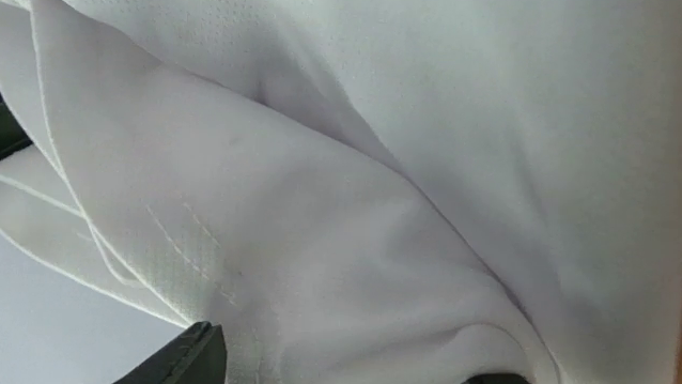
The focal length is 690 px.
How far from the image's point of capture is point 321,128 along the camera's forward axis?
0.139 m

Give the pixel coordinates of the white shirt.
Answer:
(375, 58)

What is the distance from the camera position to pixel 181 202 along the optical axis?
0.137 metres

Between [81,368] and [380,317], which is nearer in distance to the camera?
[380,317]

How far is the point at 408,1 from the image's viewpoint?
0.316 ft

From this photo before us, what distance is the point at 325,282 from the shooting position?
0.128 meters

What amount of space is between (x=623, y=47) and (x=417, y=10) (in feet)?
0.100

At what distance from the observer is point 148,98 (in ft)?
0.479

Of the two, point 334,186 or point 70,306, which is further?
point 70,306

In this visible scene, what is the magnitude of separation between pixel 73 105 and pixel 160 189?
0.084 ft

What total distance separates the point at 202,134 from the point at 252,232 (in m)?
0.024

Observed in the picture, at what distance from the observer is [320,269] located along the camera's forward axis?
0.423 ft

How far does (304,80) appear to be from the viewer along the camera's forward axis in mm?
131

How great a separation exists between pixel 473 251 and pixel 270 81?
0.051 metres

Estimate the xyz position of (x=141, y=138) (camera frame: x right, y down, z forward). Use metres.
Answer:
(-0.041, -0.011, 0.143)

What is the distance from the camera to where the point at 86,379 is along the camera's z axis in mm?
883

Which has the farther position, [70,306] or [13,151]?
[70,306]

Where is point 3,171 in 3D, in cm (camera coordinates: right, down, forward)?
(-9.1, -0.5, 18.4)
